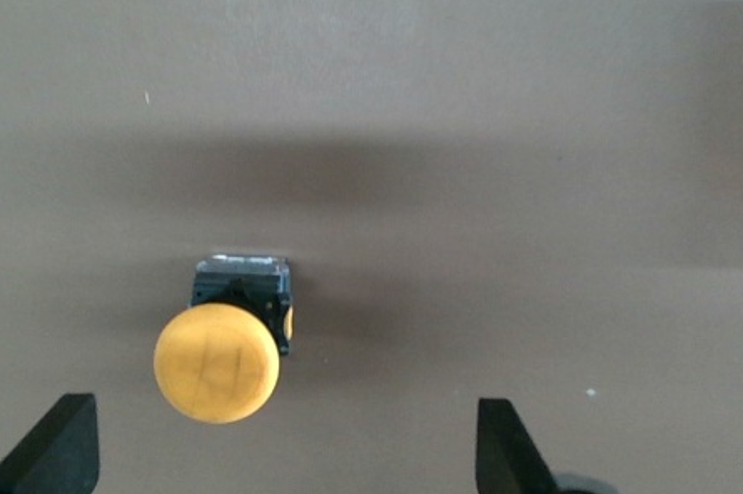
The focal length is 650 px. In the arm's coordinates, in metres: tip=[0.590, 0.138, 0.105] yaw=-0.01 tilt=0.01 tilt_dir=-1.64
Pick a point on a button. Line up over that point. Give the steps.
Button: at (219, 361)
Going straight down, the gripper lands at: (308, 288)
Gap right in the picture ≈ -0.024 m
Gap up in the picture ≈ 0.001 m
Picture right, in the arm's axes = (cos(yaw), sin(yaw)) = (cos(-0.01), sin(-0.01)) = (1.000, -0.010)
Picture up, in the arm's axes = (-sin(yaw), cos(yaw)) = (0.010, 1.000)
Move = gap right · picture right + gap up · picture up = -0.024 · (1.000, -0.010) + 0.001 · (0.010, 1.000) = (-0.024, 0.001) m
Target = tip + move = (0.590, 0.138) + (-0.024, 0.001) = (0.566, 0.139) m
Distance to move = √((-0.024)² + 0.001²) = 0.024 m
Already lined up (within 0.02 m)? 0.024 ≥ 0.02, so no
